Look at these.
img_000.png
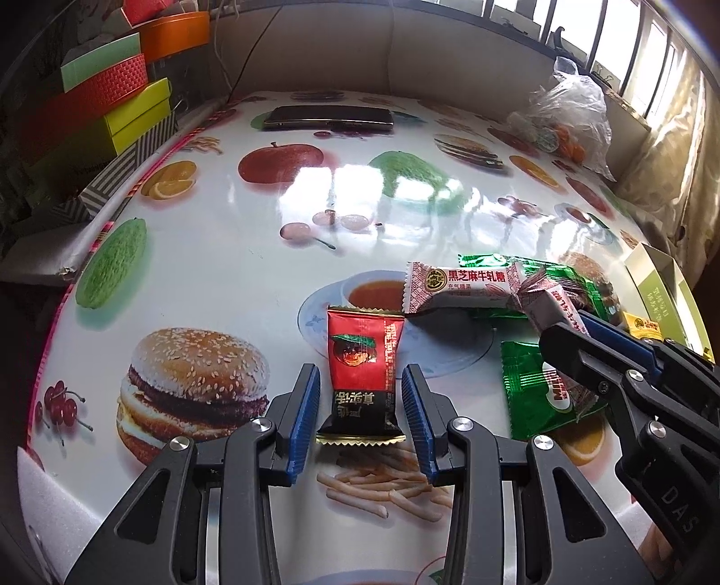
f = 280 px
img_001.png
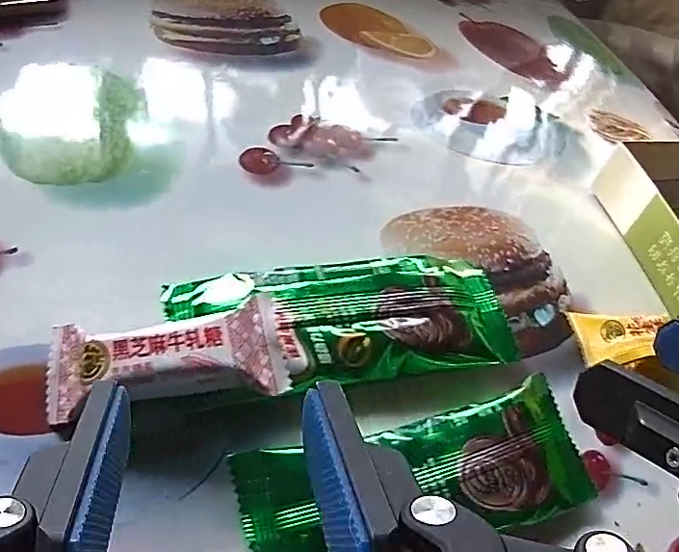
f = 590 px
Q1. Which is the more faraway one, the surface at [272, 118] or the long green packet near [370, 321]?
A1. The surface at [272, 118]

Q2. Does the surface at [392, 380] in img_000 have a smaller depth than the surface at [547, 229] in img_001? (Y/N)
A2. Y

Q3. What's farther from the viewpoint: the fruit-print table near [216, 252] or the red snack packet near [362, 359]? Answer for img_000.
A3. The fruit-print table

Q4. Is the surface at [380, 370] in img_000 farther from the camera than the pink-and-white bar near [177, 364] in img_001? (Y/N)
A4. N

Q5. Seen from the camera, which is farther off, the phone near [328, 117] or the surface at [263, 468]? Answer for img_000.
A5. The phone near [328, 117]

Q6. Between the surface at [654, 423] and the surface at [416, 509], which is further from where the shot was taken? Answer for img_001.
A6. The surface at [654, 423]

